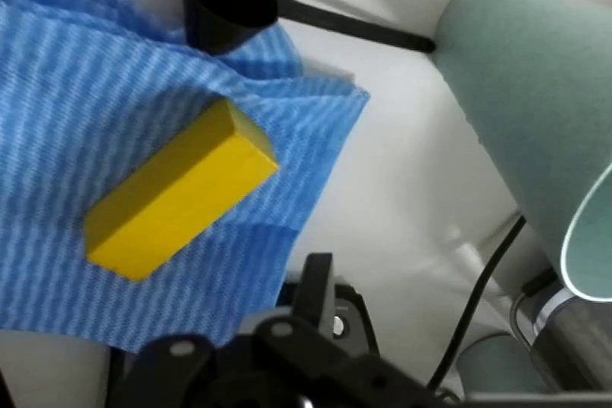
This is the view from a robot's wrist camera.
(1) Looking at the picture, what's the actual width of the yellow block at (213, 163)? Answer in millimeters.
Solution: about 36 millimeters
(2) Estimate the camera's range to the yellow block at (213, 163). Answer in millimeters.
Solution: about 216 millimeters
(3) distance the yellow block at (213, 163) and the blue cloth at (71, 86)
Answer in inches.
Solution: about 2.2 inches
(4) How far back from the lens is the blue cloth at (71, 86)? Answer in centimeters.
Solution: about 19.8 centimeters
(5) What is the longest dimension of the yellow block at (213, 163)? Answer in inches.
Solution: about 3.4 inches
